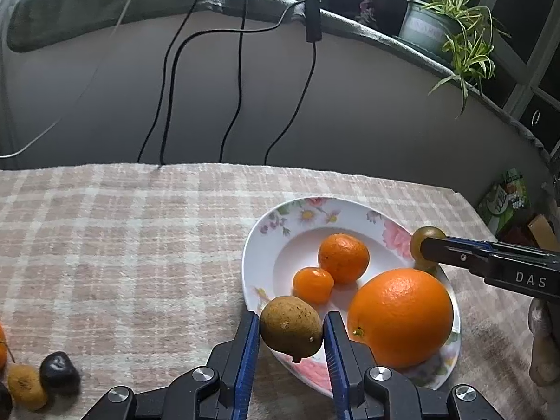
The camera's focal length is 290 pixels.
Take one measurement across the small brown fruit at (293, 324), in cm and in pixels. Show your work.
True size ≈ 2.4 cm
Edge pixels: (277, 351), (307, 303)
Size in pixels = sqrt((307 - 277)^2 + (351 - 303)^2) = 57 px
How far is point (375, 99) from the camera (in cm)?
42.9
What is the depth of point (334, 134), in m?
0.47
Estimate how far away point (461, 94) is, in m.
0.45
